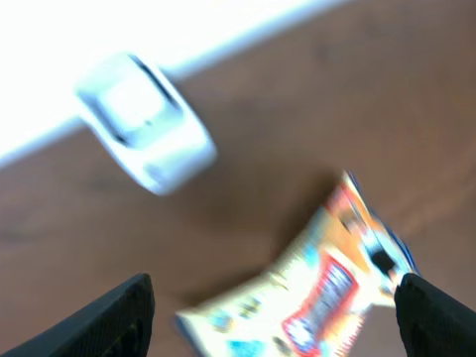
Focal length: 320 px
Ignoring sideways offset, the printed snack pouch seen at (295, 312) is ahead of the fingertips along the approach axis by 12 cm.
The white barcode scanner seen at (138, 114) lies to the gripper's left.
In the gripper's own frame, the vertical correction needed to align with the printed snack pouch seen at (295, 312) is 15 cm down.
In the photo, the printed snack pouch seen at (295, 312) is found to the right of the gripper.
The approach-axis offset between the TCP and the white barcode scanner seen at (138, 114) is 25 cm.
